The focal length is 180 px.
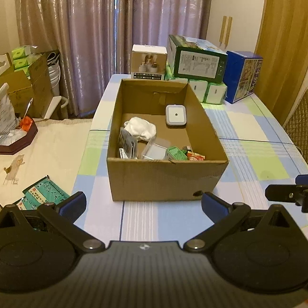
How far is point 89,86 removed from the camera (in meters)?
1.648

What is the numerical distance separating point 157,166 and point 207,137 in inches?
6.55

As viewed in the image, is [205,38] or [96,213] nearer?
[96,213]

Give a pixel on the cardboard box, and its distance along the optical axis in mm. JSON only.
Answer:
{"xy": [166, 180], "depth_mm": 317}

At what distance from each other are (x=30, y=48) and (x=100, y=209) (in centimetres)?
138.5

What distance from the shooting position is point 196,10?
3.812ft

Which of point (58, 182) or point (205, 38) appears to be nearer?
point (58, 182)

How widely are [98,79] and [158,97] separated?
1.341 metres

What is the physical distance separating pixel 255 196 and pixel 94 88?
174.7 centimetres

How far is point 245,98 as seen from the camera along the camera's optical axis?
80.3cm

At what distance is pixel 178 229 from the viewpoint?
33.4 cm

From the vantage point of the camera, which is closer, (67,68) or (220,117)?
(220,117)

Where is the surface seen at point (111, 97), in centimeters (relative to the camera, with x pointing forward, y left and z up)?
(65.8, 16.5, 22.1)

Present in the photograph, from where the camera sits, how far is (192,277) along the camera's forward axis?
0.045m

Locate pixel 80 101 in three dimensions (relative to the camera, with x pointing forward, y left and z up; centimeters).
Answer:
(172.9, 78.6, 56.7)

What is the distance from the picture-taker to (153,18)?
1.216 meters

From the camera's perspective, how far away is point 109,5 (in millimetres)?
1075

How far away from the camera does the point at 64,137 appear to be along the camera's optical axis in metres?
0.872

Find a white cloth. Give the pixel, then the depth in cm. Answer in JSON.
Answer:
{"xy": [141, 128], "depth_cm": 48.1}

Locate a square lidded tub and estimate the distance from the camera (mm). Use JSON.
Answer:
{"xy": [175, 115], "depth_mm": 543}
